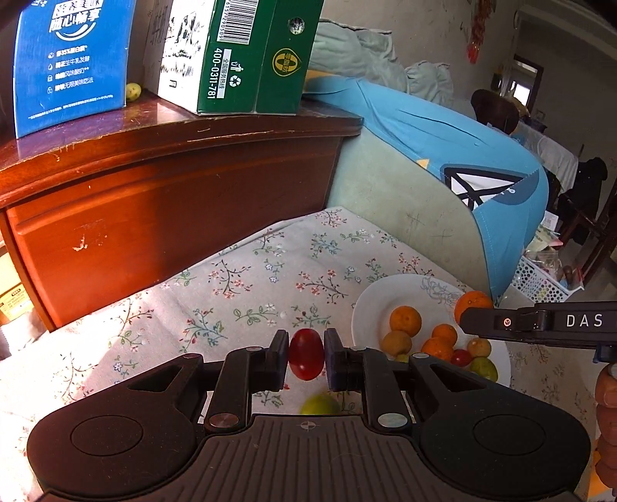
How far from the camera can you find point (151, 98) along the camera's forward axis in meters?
0.285

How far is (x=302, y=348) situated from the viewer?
14.0 centimetres

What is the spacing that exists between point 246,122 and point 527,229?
0.362m

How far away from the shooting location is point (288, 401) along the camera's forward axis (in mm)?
221

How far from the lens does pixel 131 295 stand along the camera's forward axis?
0.272m

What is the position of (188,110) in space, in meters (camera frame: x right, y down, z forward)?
(-0.113, -0.147, 0.224)

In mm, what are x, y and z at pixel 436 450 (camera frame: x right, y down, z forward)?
(27, 38, 47)

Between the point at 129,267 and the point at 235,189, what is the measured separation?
0.480 ft

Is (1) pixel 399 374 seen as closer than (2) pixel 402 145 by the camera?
Yes

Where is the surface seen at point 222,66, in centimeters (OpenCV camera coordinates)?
(-7.4, -17.1, 19.4)

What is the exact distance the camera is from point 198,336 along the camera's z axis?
24.8 centimetres

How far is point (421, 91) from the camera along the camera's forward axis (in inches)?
33.98

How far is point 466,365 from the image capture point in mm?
260

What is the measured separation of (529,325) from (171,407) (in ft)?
0.522

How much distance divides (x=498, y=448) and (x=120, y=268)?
1.021 feet

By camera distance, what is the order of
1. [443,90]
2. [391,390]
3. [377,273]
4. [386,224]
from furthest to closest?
[443,90], [386,224], [377,273], [391,390]

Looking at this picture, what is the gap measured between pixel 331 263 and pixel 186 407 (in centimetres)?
30.3

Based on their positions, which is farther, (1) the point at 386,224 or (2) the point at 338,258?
(1) the point at 386,224

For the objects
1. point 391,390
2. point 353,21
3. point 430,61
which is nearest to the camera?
point 391,390

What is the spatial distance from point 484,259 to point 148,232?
414mm

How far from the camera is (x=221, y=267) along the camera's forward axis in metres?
0.319

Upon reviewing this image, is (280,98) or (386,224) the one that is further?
(386,224)

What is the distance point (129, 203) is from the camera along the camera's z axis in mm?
220
